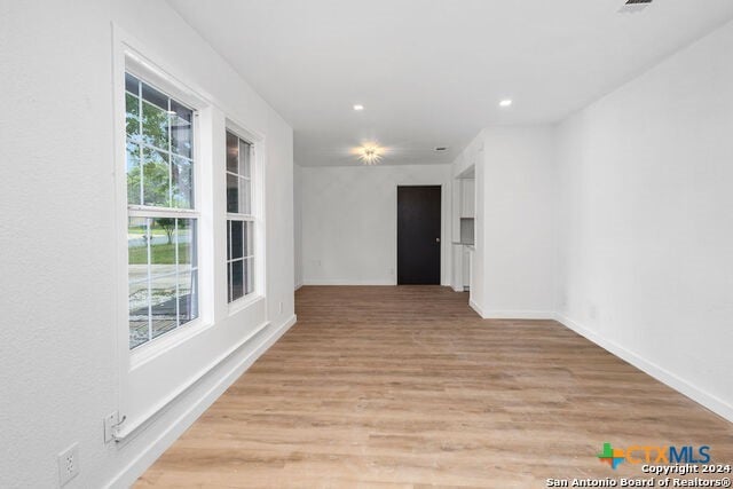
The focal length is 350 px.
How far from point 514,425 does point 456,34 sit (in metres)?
2.62

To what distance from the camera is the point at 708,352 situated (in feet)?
8.02

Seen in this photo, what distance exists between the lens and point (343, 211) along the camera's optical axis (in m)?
7.63

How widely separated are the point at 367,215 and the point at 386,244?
2.47ft

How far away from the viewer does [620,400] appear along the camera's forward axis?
2.53 meters

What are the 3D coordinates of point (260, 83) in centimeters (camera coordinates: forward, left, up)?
(319, 97, 148)

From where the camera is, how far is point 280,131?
13.5ft

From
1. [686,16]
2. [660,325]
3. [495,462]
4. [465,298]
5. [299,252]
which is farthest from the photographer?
[299,252]

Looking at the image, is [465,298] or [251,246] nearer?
[251,246]

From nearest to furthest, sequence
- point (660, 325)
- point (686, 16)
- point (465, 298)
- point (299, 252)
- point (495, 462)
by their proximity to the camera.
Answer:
point (495, 462)
point (686, 16)
point (660, 325)
point (465, 298)
point (299, 252)

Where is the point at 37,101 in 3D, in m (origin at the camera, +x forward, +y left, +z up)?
(1.29, 1.22, 0.53)

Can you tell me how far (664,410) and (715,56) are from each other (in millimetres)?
2443

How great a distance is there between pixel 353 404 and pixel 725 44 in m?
3.49

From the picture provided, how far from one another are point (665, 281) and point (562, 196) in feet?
6.21

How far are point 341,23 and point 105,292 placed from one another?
2.07 metres

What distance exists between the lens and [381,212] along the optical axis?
298 inches

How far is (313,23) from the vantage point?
2.28 meters

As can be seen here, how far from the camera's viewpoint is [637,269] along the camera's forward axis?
3.13 meters

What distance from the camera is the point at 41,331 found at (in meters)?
1.30

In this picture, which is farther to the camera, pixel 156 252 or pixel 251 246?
pixel 251 246

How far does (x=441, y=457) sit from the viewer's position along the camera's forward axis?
6.22 feet

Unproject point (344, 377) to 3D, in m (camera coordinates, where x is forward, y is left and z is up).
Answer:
(2.95, 0.19, -1.12)
